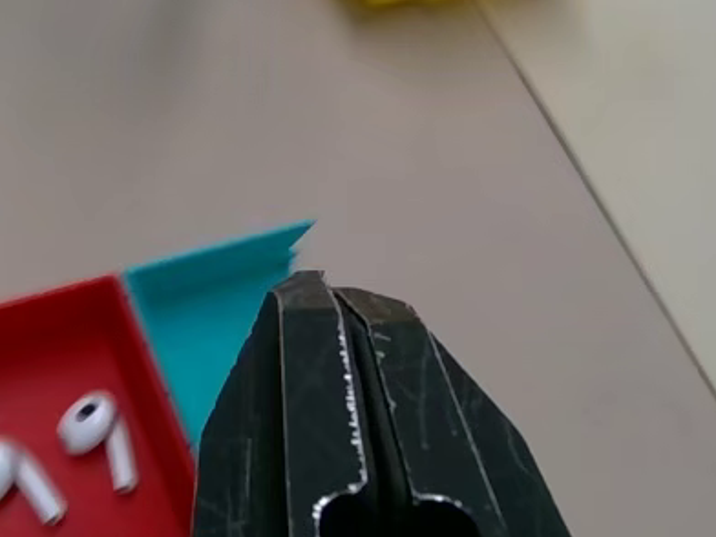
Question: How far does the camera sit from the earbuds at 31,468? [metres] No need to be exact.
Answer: Approximately 0.19 metres.

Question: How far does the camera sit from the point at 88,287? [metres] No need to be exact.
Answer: Approximately 0.20 metres.

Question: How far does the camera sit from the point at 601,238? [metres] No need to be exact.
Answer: Approximately 0.36 metres.

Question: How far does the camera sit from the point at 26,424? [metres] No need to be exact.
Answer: Approximately 0.20 metres.

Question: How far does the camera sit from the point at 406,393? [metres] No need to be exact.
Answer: Approximately 0.07 metres.

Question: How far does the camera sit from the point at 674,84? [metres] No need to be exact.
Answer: Approximately 0.46 metres.

